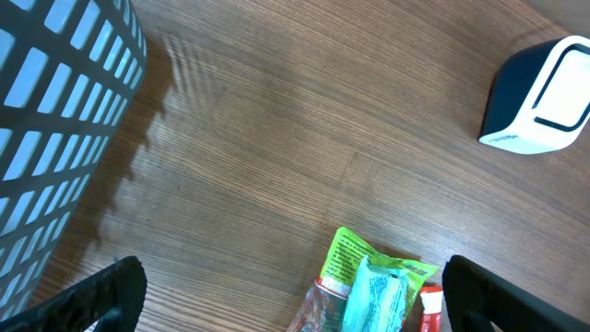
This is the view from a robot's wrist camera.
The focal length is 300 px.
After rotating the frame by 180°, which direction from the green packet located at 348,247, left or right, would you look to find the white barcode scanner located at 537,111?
left
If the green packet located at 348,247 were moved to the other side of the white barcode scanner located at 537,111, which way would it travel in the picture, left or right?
right
